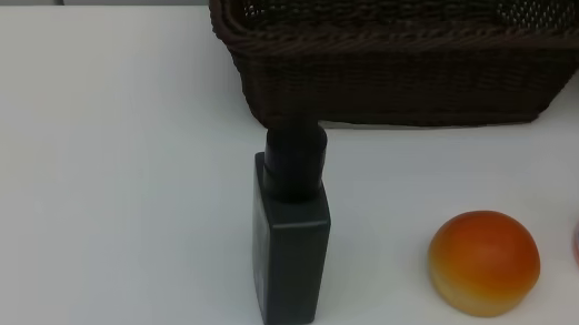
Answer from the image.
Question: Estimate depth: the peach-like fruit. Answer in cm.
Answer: 41.2

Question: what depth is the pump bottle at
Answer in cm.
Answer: 35.9

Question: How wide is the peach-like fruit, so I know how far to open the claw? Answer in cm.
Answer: 6.6

